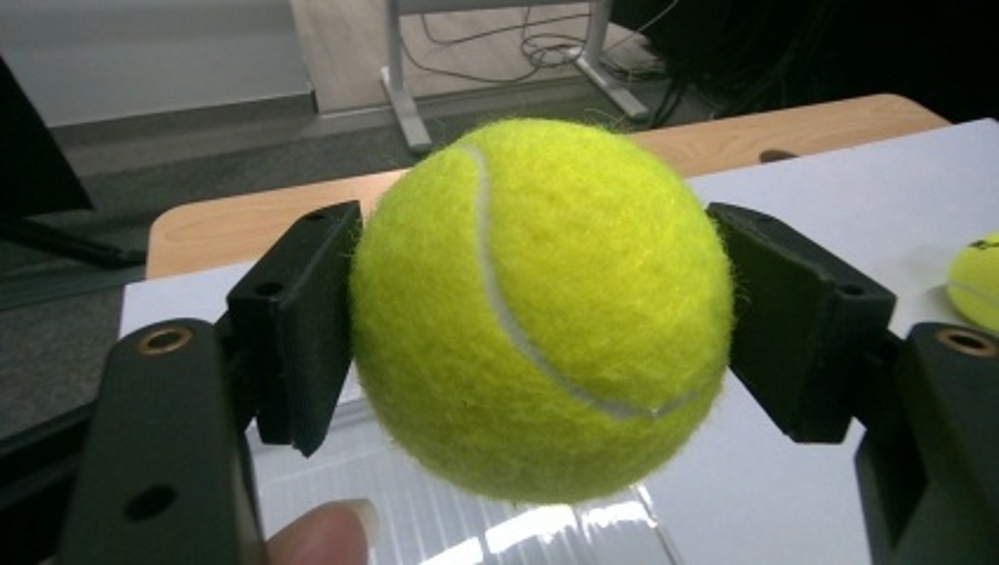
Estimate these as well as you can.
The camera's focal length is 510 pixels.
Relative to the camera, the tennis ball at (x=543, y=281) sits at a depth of 7.5 centimetres.
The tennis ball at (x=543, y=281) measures 6.7 centimetres across.
